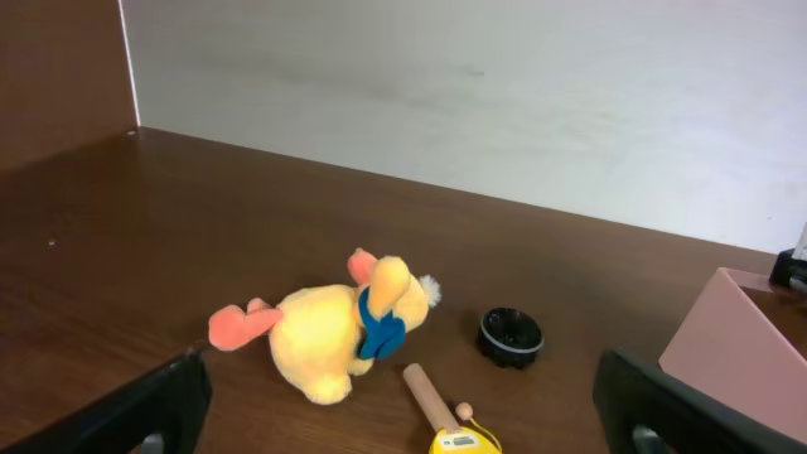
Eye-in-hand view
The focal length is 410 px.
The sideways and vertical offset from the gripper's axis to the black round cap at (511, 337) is 8.9 cm right and 16.1 cm down.
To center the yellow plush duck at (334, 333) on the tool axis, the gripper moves 4.5 cm left and 10.5 cm down.
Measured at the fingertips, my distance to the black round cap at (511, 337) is 26.9 cm.
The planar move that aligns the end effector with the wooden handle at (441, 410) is 2.5 cm right and 15.7 cm down.
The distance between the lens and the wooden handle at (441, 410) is 27.2 cm.
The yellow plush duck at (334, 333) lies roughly 17.8 cm from the fingertips.
